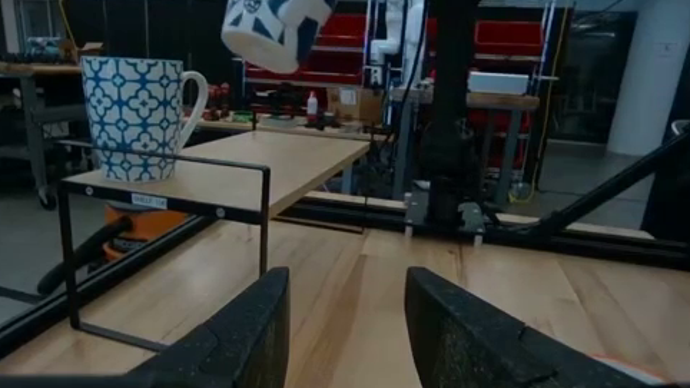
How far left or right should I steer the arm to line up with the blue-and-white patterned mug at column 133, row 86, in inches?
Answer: 6.3 inches left
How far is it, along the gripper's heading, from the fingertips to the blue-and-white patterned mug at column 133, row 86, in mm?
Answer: 297 millimetres
